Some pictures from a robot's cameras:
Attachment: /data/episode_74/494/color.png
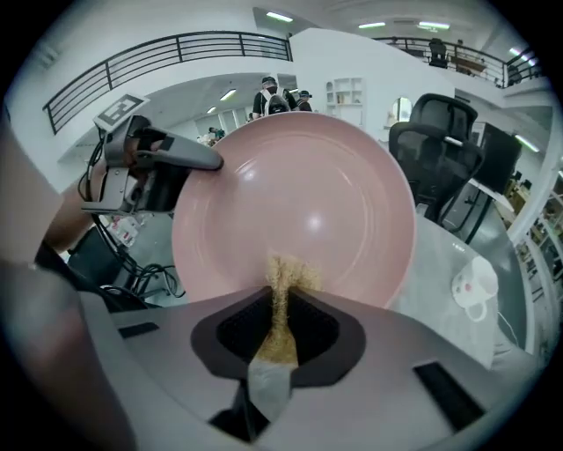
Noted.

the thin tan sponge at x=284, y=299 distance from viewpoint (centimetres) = 10.1
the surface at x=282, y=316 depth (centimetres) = 10.0
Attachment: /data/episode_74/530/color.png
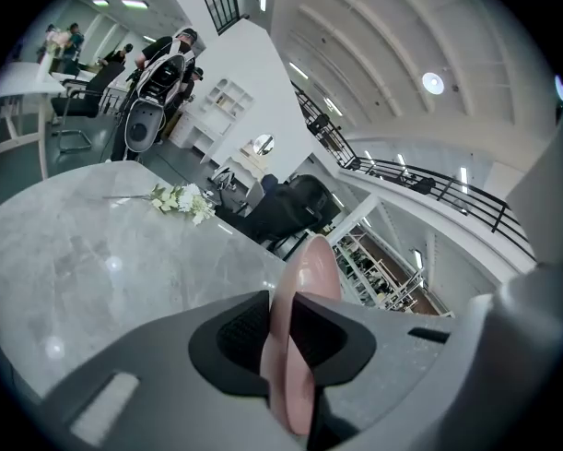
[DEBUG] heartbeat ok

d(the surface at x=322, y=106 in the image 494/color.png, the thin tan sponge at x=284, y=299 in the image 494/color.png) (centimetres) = 406.5
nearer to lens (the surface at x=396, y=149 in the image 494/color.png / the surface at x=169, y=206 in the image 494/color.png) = surface at x=169, y=206 in the image 494/color.png
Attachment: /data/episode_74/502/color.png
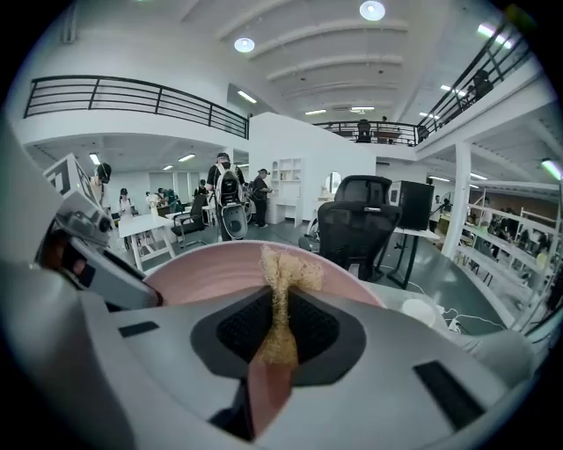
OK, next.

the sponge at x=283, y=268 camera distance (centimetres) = 10.3
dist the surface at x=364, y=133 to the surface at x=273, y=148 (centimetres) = 324.8
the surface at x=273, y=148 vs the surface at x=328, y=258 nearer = surface at x=328, y=258
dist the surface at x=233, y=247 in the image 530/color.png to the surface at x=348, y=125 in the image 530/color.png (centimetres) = 655.8
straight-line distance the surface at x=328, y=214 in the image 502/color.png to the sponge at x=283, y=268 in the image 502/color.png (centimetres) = 60.8
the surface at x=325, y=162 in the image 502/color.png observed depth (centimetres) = 316.8
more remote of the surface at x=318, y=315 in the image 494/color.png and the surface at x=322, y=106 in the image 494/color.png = surface at x=322, y=106 in the image 494/color.png
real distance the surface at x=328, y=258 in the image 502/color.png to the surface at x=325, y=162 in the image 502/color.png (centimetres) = 306.3
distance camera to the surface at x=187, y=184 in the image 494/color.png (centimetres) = 14.6
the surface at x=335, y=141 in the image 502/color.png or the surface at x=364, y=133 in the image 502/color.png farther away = surface at x=364, y=133 in the image 502/color.png
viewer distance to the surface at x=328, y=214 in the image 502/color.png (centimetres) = 65.7
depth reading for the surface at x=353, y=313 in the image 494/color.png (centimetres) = 6.0
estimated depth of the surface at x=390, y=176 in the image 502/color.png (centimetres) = 364.1
